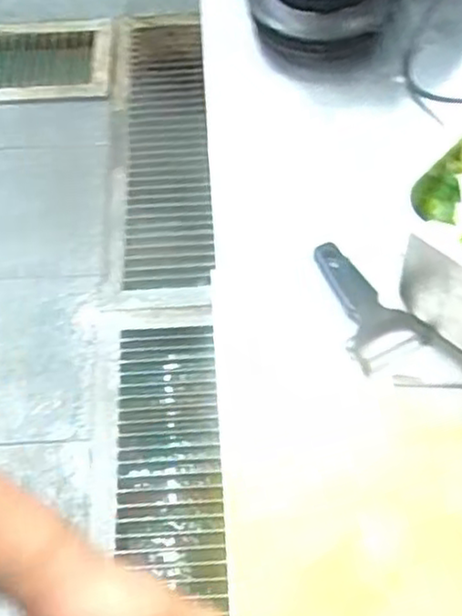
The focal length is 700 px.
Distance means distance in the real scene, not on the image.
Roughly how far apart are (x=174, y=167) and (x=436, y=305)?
53.88 inches

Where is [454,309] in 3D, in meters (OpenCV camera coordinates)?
(0.178, 0.002, 0.550)

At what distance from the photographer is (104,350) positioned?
5.129 ft

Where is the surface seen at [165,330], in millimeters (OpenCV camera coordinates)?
(-148, 53, 1585)

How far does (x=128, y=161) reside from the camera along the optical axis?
189.7cm

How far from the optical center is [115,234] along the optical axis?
1.75 meters

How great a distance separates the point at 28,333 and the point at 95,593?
1248mm

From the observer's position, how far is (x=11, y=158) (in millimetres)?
1979

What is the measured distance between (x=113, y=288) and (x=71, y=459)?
0.43 m

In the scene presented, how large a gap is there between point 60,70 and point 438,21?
4.953ft

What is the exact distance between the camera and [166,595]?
442 millimetres

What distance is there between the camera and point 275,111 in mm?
799

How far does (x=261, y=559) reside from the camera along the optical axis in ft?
1.58

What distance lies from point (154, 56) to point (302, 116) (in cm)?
154.8

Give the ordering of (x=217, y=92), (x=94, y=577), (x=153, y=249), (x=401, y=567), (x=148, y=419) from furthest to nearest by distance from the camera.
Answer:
1. (x=153, y=249)
2. (x=148, y=419)
3. (x=217, y=92)
4. (x=401, y=567)
5. (x=94, y=577)

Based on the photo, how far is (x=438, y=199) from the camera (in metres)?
0.54

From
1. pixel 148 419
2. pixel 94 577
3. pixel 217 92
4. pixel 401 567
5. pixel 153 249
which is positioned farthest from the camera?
pixel 153 249

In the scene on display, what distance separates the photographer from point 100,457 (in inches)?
56.60

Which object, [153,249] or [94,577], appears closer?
[94,577]

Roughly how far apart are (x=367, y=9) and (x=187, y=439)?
3.037 feet

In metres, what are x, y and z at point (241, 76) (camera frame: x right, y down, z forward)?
(0.013, -0.261, 0.804)

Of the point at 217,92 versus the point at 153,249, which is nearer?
the point at 217,92

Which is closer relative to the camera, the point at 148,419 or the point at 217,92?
the point at 217,92
